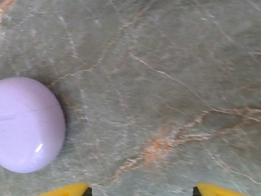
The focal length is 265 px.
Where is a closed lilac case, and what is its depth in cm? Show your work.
Location: (21, 123)
Edge pixels: (0, 80), (43, 166)
Size in pixels = √((43 - 0)² + (166 - 80)²) = 96 px
Physical size ≈ 4.7 cm
Distance = focal length × physical size / size in pixels = 265 × 4.7 / 96 = 13.0 cm
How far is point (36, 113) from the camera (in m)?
0.122
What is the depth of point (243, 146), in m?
0.107
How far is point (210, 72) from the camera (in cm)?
10.8
